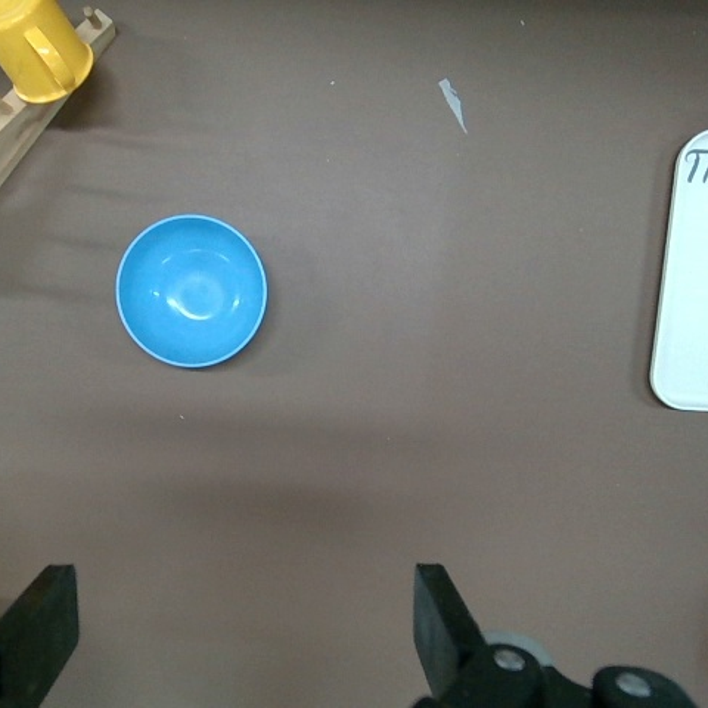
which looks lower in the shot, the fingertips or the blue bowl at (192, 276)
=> The fingertips
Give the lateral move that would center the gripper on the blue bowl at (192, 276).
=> Left: 7.7 cm
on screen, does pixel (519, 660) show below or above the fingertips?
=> Below
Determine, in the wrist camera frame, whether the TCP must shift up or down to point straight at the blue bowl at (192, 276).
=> Up
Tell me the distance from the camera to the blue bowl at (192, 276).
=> Around 54.4 cm
